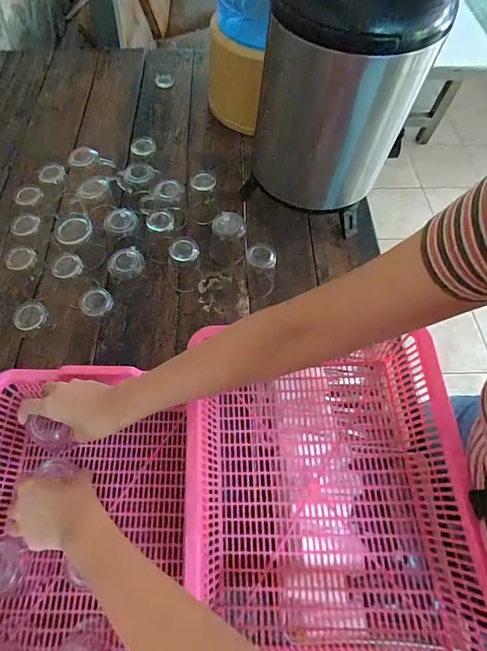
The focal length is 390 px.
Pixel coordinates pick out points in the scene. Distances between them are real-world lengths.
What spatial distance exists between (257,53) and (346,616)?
93.4 cm

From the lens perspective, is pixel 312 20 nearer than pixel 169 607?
No

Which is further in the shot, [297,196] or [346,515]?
[297,196]

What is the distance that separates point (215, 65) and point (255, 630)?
0.991 metres

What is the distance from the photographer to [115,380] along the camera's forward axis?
0.544 m

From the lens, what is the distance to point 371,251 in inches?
32.70

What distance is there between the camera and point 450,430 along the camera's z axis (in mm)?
569

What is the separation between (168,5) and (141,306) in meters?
1.681

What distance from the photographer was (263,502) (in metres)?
0.550

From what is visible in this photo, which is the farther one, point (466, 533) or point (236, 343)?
point (466, 533)

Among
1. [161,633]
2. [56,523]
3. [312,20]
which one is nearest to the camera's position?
[161,633]

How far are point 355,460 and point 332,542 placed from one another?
103 mm

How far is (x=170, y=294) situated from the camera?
2.375 ft

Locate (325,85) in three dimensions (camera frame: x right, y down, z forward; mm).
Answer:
(112, -332, 523)

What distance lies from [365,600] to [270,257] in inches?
19.00

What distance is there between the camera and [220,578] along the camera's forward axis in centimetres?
51.4

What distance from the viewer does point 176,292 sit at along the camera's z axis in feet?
2.387

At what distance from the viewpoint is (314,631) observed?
19.69 inches

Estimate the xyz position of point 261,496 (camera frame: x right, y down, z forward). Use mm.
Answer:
(20, 225, 553)

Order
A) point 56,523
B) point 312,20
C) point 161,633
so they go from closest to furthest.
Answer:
1. point 161,633
2. point 56,523
3. point 312,20

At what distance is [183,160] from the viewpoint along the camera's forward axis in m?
0.906

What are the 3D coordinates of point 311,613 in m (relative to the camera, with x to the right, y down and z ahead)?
(0.075, 0.334, 0.506)

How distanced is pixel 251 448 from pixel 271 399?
0.248 ft
